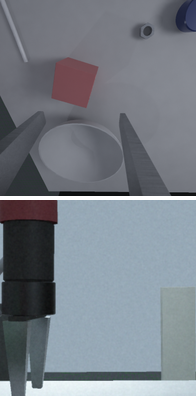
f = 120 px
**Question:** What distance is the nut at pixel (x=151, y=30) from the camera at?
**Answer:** 178 millimeters

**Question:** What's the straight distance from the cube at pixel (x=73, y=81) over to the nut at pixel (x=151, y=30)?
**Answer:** 139 millimeters

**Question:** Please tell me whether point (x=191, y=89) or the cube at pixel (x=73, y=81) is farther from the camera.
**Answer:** point (x=191, y=89)

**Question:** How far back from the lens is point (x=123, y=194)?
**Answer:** 481 millimeters

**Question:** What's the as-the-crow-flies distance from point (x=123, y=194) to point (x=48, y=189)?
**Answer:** 293 millimeters

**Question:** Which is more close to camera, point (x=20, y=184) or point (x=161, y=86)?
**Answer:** point (x=161, y=86)

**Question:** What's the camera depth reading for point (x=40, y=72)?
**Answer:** 227 millimeters

